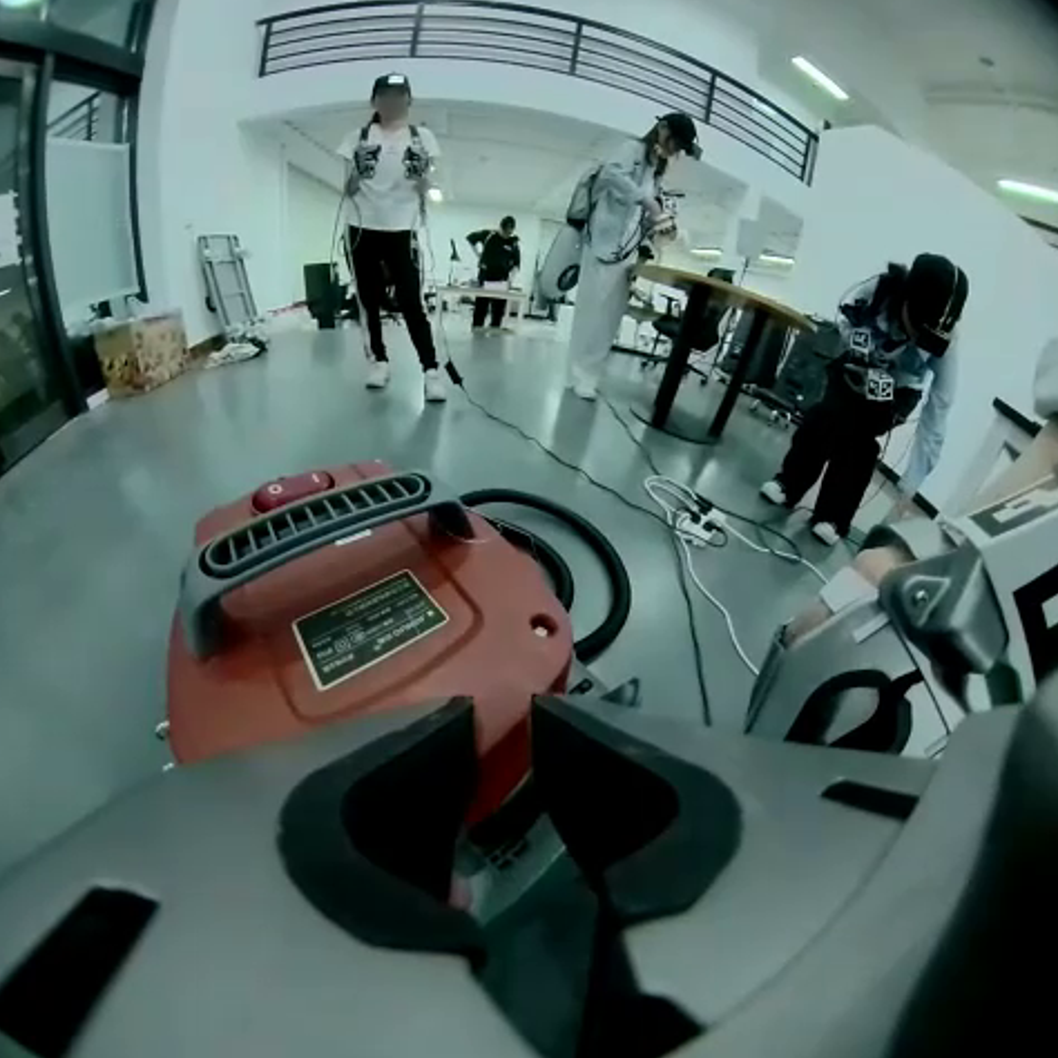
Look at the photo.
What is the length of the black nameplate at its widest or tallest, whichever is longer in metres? 0.06 meters
